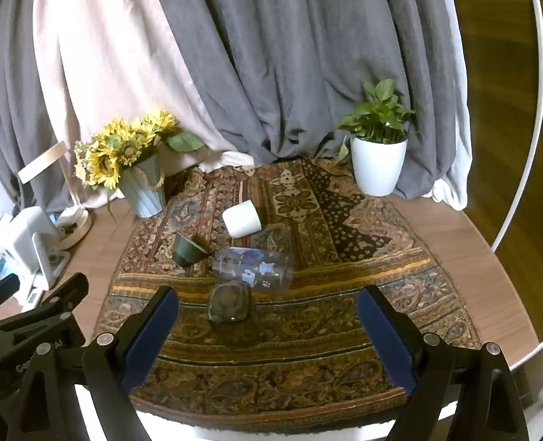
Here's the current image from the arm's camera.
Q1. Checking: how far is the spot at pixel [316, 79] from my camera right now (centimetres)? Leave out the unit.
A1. 49.2

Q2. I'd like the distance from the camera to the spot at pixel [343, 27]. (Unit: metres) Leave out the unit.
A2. 0.419

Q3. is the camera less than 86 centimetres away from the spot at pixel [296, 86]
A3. Yes

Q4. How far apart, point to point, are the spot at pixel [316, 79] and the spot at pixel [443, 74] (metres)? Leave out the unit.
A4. 0.294

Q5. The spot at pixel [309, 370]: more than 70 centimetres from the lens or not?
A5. No

